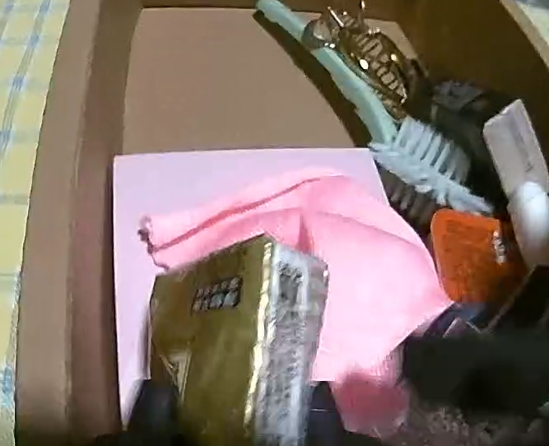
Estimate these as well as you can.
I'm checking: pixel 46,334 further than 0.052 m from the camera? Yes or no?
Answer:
Yes
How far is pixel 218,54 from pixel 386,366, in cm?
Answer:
23.5 cm
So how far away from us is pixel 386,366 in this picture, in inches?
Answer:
5.5 in
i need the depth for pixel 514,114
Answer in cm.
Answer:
20.2 cm
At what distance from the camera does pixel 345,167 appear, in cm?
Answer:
21.6 cm
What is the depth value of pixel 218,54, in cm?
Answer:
31.0 cm
